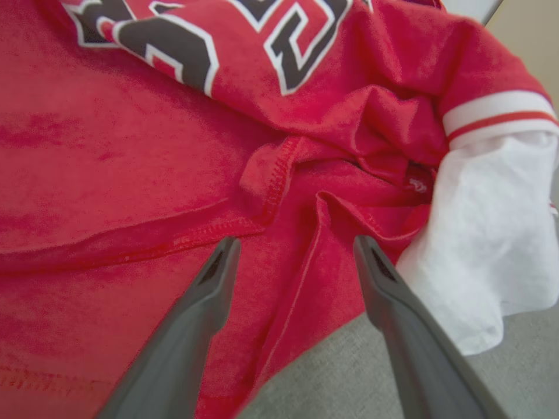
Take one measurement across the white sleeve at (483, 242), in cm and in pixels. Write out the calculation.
Physical size ≈ 5.6 cm
Endpoints: (412, 242), (558, 244)
Size in the image = √((558 - 412)² + (244 - 242)²) = 146 px
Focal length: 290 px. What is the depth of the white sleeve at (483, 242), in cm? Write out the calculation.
Depth = focal length · physical size / size in the image = 290 · 5.6 / 146 = 11.1 cm
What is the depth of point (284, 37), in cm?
11.5
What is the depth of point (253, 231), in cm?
12.1
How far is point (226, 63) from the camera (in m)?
0.11
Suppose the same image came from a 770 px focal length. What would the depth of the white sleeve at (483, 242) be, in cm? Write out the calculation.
Depth = focal length · physical size / size in the image = 770 · 5.6 / 146 = 29.5 cm
